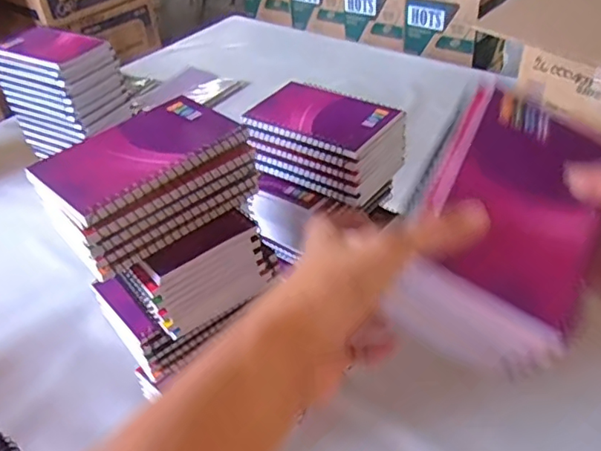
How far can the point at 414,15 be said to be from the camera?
175.0 centimetres

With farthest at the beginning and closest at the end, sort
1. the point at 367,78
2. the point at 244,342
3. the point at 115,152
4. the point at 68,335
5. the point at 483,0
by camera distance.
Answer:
the point at 483,0
the point at 367,78
the point at 68,335
the point at 115,152
the point at 244,342

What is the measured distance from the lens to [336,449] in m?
0.54

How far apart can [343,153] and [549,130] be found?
0.19 meters

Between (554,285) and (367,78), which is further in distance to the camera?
(367,78)

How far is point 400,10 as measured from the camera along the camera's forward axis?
69.42 inches

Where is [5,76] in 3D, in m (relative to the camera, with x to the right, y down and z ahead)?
(-0.364, -0.184, 0.688)

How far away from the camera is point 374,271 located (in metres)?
0.23

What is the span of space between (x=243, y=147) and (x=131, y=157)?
0.247 ft

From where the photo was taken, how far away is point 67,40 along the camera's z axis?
2.217ft

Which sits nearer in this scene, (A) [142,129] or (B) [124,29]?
(A) [142,129]

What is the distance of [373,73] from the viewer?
45.59 inches

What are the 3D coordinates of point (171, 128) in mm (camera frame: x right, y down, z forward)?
(-93, -70, 399)

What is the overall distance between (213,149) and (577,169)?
0.22 meters

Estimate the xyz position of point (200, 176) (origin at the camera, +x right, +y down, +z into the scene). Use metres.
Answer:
(-0.066, -0.033, 0.369)

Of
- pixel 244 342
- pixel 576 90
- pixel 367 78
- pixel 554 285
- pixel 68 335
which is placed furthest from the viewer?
pixel 367 78

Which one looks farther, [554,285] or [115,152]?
[115,152]

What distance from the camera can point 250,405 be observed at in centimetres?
20.3

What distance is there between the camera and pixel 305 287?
22.8cm

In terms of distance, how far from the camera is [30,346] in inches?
26.21

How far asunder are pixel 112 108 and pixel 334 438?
481 mm

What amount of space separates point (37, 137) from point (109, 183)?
452mm

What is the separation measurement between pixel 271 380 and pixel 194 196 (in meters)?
0.19
